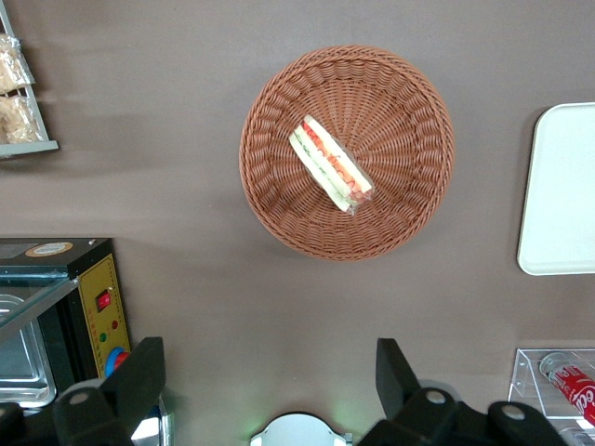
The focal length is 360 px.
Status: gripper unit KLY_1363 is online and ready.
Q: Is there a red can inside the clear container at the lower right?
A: Yes, there is.
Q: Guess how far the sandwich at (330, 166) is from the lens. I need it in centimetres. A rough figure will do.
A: Around 46 centimetres.
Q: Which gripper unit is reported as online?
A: KLY_1363
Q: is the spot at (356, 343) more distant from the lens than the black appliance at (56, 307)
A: yes
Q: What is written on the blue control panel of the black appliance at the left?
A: The control panel on that appliance is yellow, not blue.
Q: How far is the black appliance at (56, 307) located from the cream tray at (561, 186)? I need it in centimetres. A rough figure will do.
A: Roughly 75 centimetres.
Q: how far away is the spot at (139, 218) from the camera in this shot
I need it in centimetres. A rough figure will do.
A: Its depth is about 59 centimetres.
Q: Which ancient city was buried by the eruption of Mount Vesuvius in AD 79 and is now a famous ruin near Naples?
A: Pompeii was buried by that eruption.
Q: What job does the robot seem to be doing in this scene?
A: It seems to be handling packaged food and drink items, sorting them among containers.
